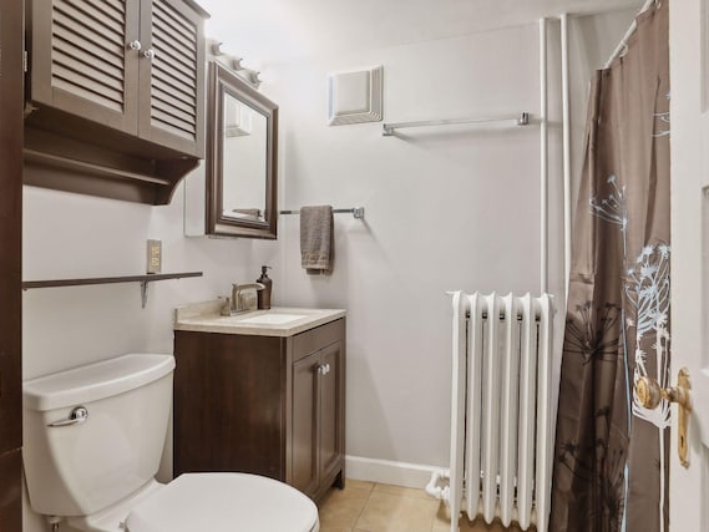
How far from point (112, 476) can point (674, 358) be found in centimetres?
139

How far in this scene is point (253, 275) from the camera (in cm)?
244

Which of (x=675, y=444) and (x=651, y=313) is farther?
(x=651, y=313)

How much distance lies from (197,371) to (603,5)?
93.3 inches

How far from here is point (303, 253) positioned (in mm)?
2354

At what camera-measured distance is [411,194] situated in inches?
91.0

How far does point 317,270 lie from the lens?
2.42 meters

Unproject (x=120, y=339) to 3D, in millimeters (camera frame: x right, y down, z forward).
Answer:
(-821, 257, 1520)

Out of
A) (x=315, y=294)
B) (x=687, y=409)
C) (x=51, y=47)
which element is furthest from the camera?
(x=315, y=294)

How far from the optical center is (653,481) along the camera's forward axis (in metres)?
1.27

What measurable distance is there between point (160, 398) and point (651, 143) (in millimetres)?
1698

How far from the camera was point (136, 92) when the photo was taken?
4.22 feet

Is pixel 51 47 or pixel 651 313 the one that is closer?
pixel 51 47

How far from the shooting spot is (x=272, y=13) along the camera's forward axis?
2012 mm

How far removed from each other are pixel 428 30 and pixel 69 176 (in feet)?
5.77

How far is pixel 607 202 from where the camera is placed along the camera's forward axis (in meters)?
1.67

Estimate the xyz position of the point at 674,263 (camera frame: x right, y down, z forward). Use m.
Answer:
(0.53, 0.00, 0.76)

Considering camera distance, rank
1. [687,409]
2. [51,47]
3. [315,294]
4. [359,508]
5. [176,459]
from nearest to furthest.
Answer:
[687,409] → [51,47] → [176,459] → [359,508] → [315,294]

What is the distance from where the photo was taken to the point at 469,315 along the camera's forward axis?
6.23 ft

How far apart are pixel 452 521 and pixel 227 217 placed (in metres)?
1.64

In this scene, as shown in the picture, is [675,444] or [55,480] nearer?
[675,444]

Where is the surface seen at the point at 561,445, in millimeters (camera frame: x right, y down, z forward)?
(793, 689, 1723)

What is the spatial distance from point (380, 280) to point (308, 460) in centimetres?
95
